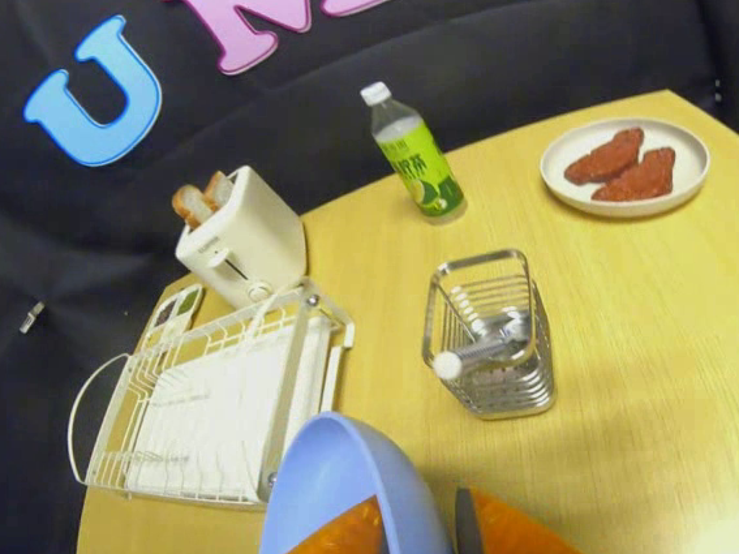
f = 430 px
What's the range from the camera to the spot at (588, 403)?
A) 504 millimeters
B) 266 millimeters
B

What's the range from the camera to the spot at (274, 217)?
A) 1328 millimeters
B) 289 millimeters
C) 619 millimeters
C

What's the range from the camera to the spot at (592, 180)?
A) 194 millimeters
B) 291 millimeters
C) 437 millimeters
C

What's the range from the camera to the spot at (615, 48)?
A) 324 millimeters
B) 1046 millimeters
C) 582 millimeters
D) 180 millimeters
C

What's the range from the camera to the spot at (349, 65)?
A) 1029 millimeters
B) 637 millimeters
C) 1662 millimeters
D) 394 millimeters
B

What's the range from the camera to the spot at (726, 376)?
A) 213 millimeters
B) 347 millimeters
A

